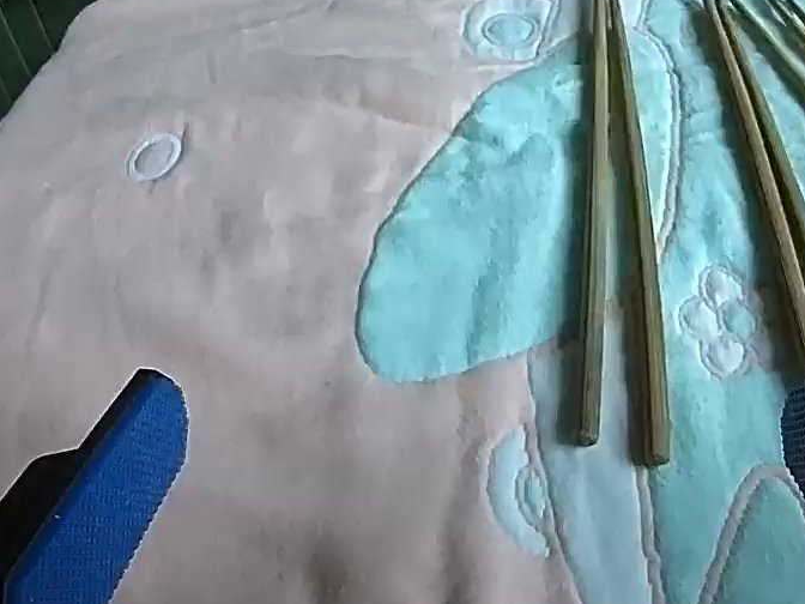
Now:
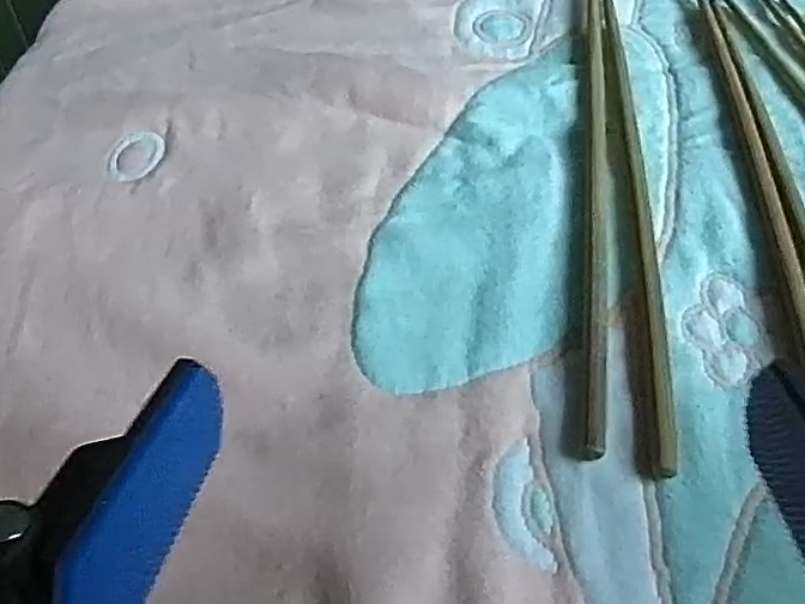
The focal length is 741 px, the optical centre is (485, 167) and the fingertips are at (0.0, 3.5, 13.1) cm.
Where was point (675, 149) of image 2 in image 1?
[677, 146]
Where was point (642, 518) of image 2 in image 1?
[635, 505]
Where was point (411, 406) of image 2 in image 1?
[412, 394]
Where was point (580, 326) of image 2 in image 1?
[578, 317]
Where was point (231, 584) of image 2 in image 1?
[234, 566]
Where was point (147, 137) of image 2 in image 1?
[165, 139]
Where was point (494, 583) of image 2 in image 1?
[486, 566]
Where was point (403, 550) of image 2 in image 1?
[400, 534]
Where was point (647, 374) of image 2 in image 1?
[643, 364]
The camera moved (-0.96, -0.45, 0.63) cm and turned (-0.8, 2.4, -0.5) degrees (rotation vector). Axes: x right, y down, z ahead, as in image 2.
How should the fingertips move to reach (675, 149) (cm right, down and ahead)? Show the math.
Same point in image 1: (677, 146)
Lens distortion: small
With the camera's turn undone = (677, 146) rotated by (0.8, -2.4, 0.5) degrees = (645, 137)
Parallax in x = 645 - 675 = -30 px
Pixels from centre = 645 - 485 = 160 px
Depth = (focal length · move right - pixels from centre · move ahead) / parallax = (741 · (-0.96) - 160 · 0.63) / (-30) = (-711.36 - 100.8) / (-30) = -812.16 / (-30) = 27.1 cm
Right of the camera ≈ 7.1 cm
Down from the camera ≈ -0.7 cm
Offset = (right, down, depth) - fingertips = (7.1, -0.7, 27.1) - (0.0, 3.5, 13.1) = (7.1, -4.2, 14.0) cm
Would closing now pinch that exact spot? no
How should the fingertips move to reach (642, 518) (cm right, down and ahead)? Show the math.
Same point in image 1: (635, 505)
Lens distortion: significant, but it mostly cancels in the depth
With the camera's turn undone = (635, 505) rotated by (0.8, -2.4, 0.5) degrees = (599, 491)
Parallax in x = 599 - 642 = -43 px
Pixels from centre = 599 - 485 = 114 px
Depth = (focal length · move right - pixels from centre · move ahead) / parallax = (741 · (-0.96) - 114 · 0.63) / (-43) = (-711.36 - 71.82) / (-43) = -783.18 / (-43) = 18.2 cm
Right of the camera ≈ 4.3 cm
Down from the camera ≈ 9.5 cm
Offset = (right, down, depth) - fingertips = (4.3, 9.5, 18.2) - (0.0, 3.5, 13.1) = (4.3, 6.0, 5.1) cm
Would closing now pinch that exact spot? no
